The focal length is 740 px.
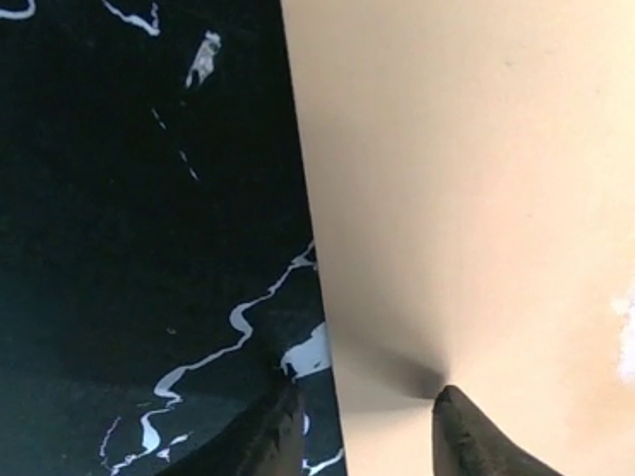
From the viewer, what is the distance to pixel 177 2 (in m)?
0.09

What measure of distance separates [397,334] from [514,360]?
29 mm

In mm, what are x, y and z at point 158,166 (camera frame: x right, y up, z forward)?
(-21, 9, 103)

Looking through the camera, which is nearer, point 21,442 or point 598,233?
point 598,233

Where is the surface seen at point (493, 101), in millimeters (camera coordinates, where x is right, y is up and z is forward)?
(25, 19, 103)

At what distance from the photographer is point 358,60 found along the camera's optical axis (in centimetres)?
9.6

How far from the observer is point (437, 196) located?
0.11 metres

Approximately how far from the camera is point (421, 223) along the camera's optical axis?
0.386 feet

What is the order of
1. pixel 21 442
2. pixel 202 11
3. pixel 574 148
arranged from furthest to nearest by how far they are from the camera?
pixel 21 442
pixel 574 148
pixel 202 11

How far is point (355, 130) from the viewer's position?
103mm

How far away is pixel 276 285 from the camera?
0.12m

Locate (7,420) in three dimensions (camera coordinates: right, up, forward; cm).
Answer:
(-5.7, -3.4, 14.0)

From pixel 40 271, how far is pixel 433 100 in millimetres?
63

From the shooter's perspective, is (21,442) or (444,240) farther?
(21,442)

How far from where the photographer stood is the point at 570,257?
12.9cm

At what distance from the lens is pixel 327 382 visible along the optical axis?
14.7cm

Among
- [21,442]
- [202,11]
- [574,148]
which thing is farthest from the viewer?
[21,442]

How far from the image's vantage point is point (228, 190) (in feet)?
0.35

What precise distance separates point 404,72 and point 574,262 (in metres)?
0.05

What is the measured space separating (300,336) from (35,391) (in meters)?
0.05

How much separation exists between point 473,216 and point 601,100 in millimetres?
26

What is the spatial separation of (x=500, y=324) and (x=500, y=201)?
3.3 cm

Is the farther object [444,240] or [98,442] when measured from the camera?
[98,442]
